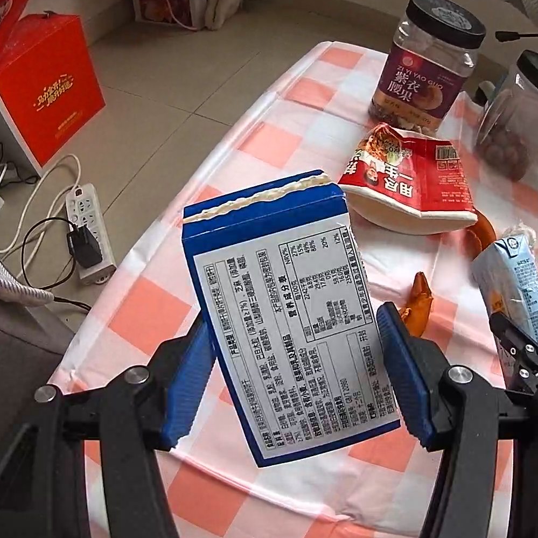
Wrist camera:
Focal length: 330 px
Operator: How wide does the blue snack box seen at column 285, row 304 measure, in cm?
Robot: 5.6 centimeters
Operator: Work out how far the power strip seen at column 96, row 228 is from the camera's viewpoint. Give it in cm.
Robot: 54.4 centimeters
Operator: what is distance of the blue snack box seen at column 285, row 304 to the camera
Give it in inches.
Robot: 4.2 inches
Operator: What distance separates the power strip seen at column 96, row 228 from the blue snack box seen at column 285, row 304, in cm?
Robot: 57.7 centimeters
